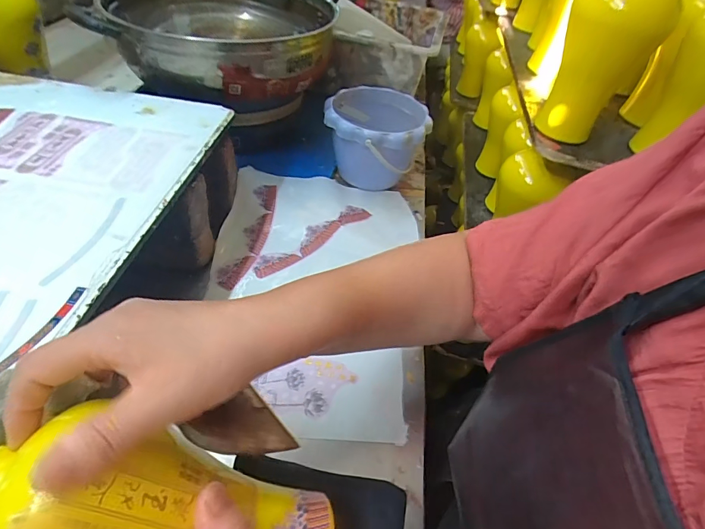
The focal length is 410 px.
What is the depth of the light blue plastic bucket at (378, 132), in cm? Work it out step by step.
Edge pixels: (323, 121), (432, 121)
Actual size ≈ 17.8 cm
Size in pixels = 432 − 323 = 109 px
Depth = focal length × actual size / size in pixels = 410 × 17.8 / 109 = 67.0 cm
